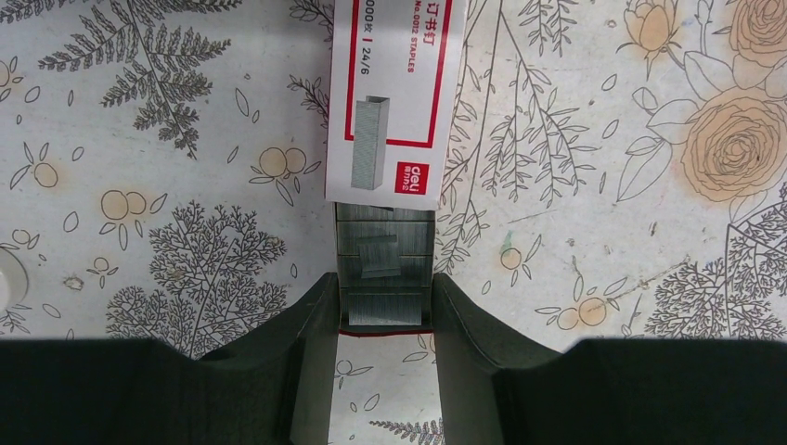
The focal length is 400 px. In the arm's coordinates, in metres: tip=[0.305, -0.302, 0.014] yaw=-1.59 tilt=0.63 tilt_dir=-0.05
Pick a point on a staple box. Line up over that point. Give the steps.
Staple box: at (394, 94)
Going straight down, the gripper lands at: (389, 276)
Error right in the image ≈ 0.002 m
Error up in the image ≈ 0.063 m
Image right, in the arm's axes = (cos(yaw), sin(yaw)) = (cos(-1.59), sin(-1.59)) = (-0.019, -1.000)
Image up, in the arm's axes = (-sin(yaw), cos(yaw)) = (1.000, -0.019)
Move = error right × image right + error up × image up = 0.002 × (-0.019, -1.000) + 0.063 × (1.000, -0.019) = (0.063, -0.003) m
New position = tip + move = (0.305, -0.302) + (0.063, -0.003) = (0.368, -0.305) m
Length of the move = √(0.063² + (-0.003)²) = 0.063 m
Already lined up (within 0.02 m)? 0.063 ≥ 0.02, so no
